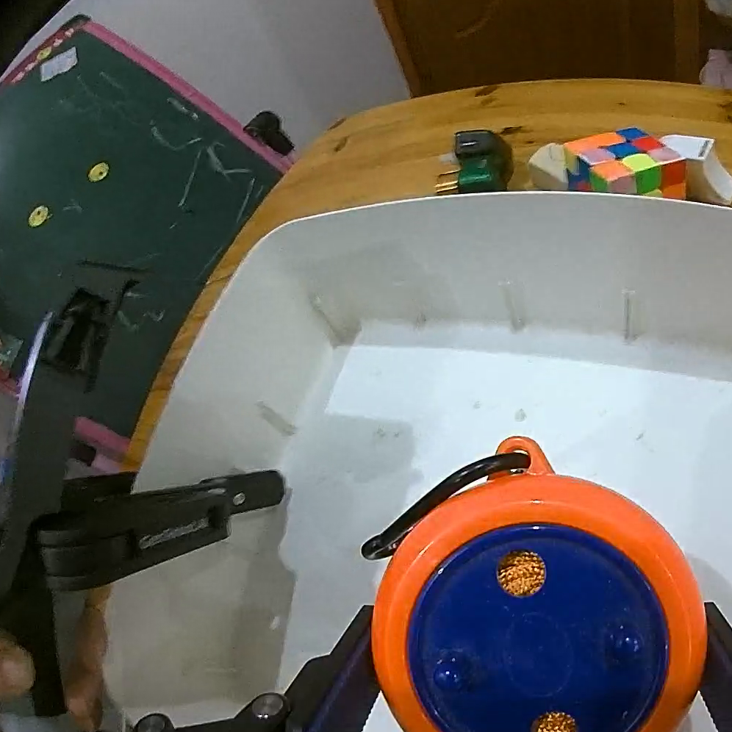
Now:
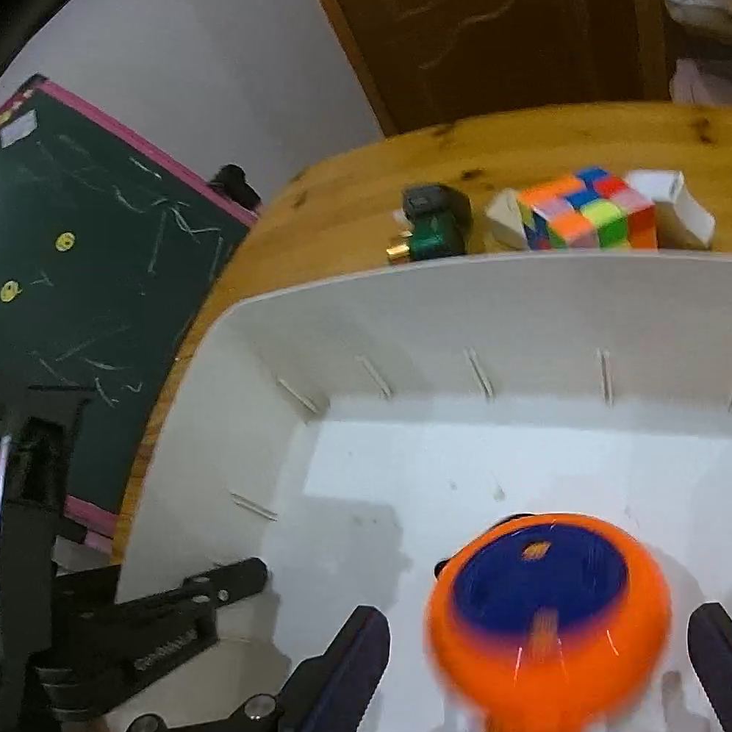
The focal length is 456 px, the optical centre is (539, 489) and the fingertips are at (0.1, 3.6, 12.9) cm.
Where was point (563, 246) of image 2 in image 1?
[603, 188]
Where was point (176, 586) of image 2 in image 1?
[193, 483]
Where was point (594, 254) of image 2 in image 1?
[631, 197]
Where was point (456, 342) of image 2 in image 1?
[491, 273]
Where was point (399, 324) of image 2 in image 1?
[438, 252]
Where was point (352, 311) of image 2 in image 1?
[395, 237]
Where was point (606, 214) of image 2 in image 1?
[644, 163]
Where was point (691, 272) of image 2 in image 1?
[714, 222]
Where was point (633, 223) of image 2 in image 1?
[667, 174]
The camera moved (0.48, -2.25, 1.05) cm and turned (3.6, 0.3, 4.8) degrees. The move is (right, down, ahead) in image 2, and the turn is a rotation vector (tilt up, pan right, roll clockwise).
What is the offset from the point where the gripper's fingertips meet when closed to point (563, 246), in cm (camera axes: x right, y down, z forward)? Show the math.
Match in image 1: (603, 188)
Lens distortion: too large to triangulate
Depth by eye: about 19.7 cm
Right of the camera: about 1.2 cm
Down from the camera: about -11.8 cm
From the fingertips = (right, down, depth) - fingertips = (1.2, -11.8, 19.7) - (0.1, 3.6, 12.9) = (1.1, -15.4, 6.8) cm
Would the fingertips close on that exact spot? no
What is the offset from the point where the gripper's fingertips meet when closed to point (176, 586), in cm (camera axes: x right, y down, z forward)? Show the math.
Match in image 1: (193, 483)
Lens distortion: too large to triangulate
Depth by eye: about 16.6 cm
Right of the camera: about -17.7 cm
Down from the camera: about 4.7 cm
From the fingertips = (right, down, depth) - fingertips = (-17.7, 4.7, 16.6) - (0.1, 3.6, 12.9) = (-17.8, 1.1, 3.7) cm
Would the fingertips close on that exact spot? no
